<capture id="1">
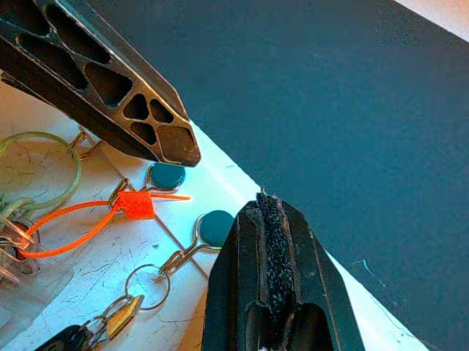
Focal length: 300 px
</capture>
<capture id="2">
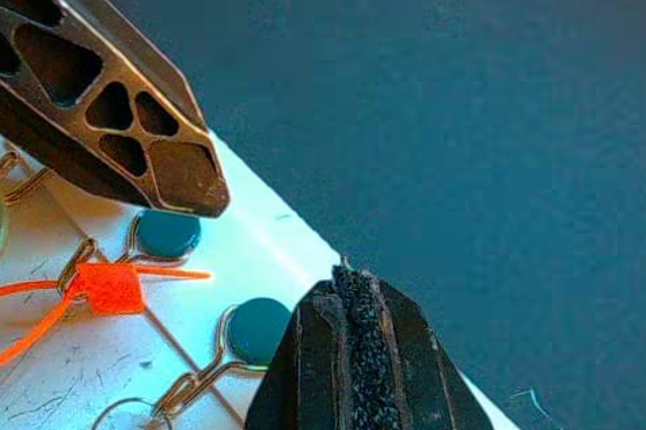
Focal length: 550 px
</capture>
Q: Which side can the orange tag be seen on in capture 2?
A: Left
